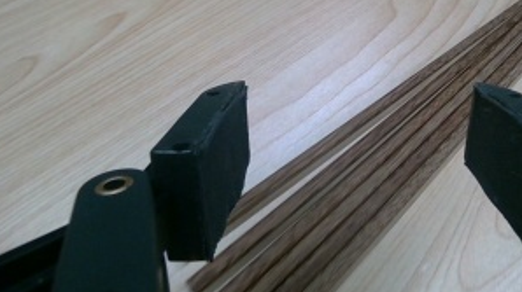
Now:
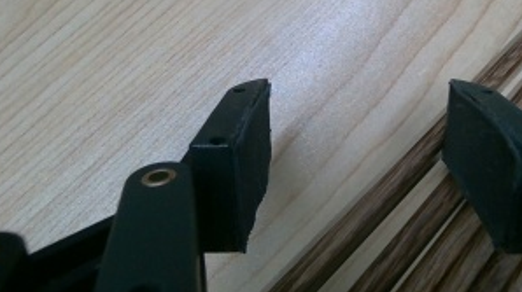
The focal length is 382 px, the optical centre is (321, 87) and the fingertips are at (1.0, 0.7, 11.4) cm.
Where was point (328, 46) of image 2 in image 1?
[322, 53]
